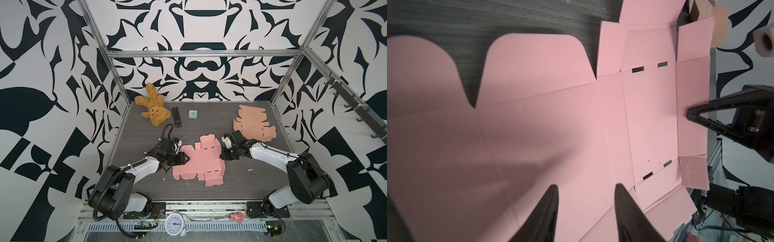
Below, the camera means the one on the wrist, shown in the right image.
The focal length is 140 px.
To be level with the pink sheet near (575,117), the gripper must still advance 4.8 centimeters.
